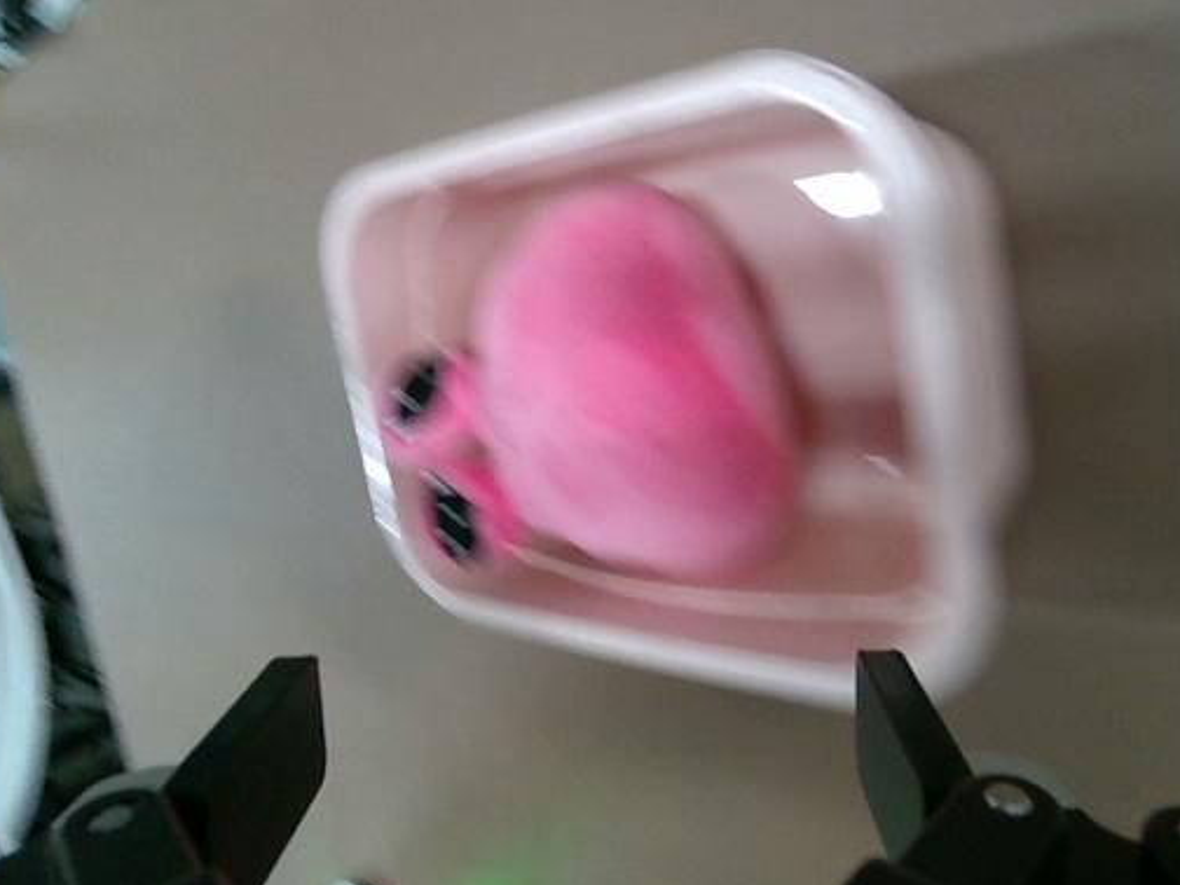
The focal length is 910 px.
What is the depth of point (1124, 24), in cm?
35.4
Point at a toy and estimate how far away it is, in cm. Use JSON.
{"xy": [614, 422], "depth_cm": 41.2}
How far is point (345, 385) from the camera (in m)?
0.745
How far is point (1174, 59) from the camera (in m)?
0.347
